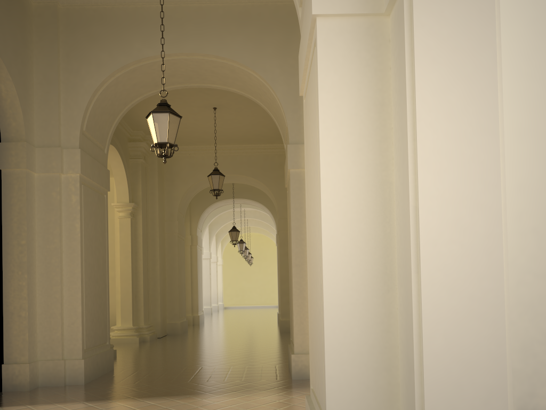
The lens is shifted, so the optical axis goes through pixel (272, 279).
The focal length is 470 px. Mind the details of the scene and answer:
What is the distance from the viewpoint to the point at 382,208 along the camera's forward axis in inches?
137

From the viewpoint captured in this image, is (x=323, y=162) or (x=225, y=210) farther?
(x=225, y=210)

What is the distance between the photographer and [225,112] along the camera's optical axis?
13.3 meters

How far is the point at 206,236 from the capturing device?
29.9m

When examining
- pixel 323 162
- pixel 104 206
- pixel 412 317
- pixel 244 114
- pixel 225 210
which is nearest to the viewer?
pixel 412 317

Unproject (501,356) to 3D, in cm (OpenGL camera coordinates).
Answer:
(150, -50, -307)

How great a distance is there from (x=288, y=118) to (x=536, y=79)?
4044 mm

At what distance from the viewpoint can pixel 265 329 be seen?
17.9m

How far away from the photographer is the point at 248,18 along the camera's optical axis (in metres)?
8.05

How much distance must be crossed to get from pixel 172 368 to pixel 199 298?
12044mm

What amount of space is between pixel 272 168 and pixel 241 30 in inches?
336

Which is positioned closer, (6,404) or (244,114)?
(6,404)

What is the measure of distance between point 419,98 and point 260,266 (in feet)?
132

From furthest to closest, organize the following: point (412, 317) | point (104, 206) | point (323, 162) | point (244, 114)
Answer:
point (244, 114) → point (104, 206) → point (323, 162) → point (412, 317)

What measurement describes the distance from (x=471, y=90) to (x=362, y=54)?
34.5 inches

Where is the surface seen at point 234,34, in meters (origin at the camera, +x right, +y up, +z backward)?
(-0.66, 4.22, -8.05)

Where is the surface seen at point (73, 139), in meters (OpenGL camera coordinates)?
(-3.42, 2.40, -7.99)

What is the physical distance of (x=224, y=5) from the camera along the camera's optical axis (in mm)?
8050

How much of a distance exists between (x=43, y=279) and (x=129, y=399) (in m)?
2.74

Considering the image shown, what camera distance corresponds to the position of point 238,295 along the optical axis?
1696 inches

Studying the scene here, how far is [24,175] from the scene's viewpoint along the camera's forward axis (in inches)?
298

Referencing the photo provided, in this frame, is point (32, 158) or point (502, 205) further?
point (32, 158)

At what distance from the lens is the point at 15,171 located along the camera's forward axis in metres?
7.57
